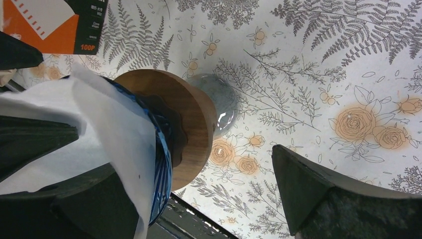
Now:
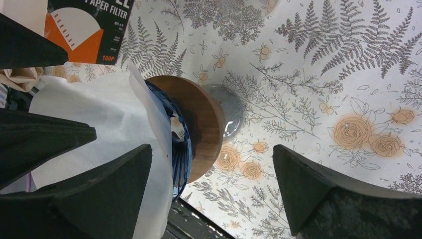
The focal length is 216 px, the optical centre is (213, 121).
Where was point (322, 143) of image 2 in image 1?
[322, 136]
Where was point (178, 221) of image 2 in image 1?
[173, 217]
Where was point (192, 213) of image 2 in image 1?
[187, 209]
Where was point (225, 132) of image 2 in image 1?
[218, 126]
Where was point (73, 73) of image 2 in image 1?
[52, 65]
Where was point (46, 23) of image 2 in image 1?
[5, 8]
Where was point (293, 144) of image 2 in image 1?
[291, 137]
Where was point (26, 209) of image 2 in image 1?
on the gripper
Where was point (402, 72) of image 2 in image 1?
[412, 57]
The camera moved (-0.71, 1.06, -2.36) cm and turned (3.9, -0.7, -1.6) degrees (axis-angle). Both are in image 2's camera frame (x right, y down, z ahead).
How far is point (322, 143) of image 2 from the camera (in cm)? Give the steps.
Same point in image 1: (322, 136)
Lens distortion: small
Corrected for the turn = (322, 136) rotated by (-3.9, 0.7, 1.6) degrees = (326, 154)
Parallax in y = 154 - 143 = 11 px
Pixels from centre = 154 - 121 = 33 px
Depth = (focal length · move down - pixels from centre · move ahead) / parallax = (216 · 1.06 - 33 · (-2.36)) / 11 = (228.96 - (-77.88)) / 11 = 306.84 / 11 = 27.9 cm
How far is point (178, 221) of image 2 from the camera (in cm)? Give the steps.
Same point in image 1: (173, 217)
Lens distortion: small
Corrected for the turn = (173, 217) rotated by (-3.9, 0.7, 1.6) degrees = (171, 234)
Parallax in y = 234 - 221 = 13 px
Pixels from centre = 234 - 121 = 113 px
Depth = (focal length · move down - pixels from centre · move ahead) / parallax = (216 · 1.06 - 113 · (-2.36)) / 13 = (228.96 - (-266.68)) / 13 = 495.64 / 13 = 38.1 cm
